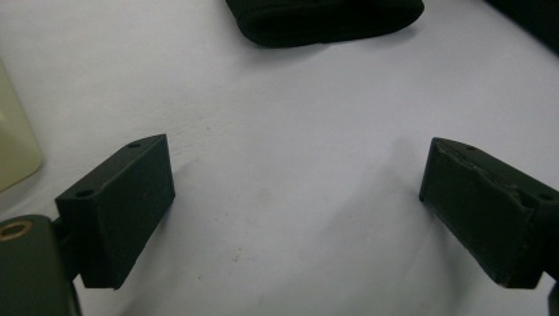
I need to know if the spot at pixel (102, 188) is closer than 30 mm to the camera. No
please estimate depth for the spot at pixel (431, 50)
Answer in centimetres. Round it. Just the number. 14
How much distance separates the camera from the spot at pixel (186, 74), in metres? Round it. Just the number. 0.12
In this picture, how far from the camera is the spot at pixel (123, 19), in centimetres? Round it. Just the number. 14
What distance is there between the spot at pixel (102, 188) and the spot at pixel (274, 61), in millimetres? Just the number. 92
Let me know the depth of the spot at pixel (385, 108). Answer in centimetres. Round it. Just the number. 12
